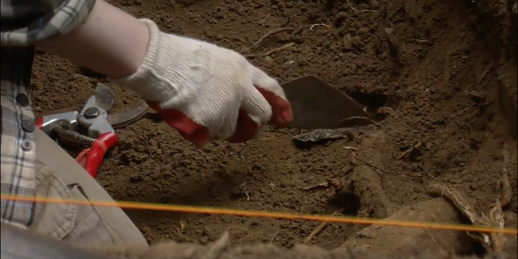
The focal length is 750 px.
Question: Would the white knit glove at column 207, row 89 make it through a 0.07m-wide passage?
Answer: no

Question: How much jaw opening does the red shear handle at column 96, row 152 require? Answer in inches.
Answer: The real width of the red shear handle at column 96, row 152 is roughly 0.8in.

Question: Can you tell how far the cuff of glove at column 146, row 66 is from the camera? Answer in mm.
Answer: Relative to the camera, the cuff of glove at column 146, row 66 sits at a depth of 727mm.

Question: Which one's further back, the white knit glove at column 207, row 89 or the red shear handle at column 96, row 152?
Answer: Of the white knit glove at column 207, row 89 and the red shear handle at column 96, row 152, the one farther from the camera is the red shear handle.

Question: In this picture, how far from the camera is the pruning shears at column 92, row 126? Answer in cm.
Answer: The camera is separated from the pruning shears at column 92, row 126 by 93.4cm.

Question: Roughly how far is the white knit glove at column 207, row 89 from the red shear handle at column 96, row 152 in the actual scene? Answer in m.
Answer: The distance from the white knit glove at column 207, row 89 to the red shear handle at column 96, row 152 is 0.214m.

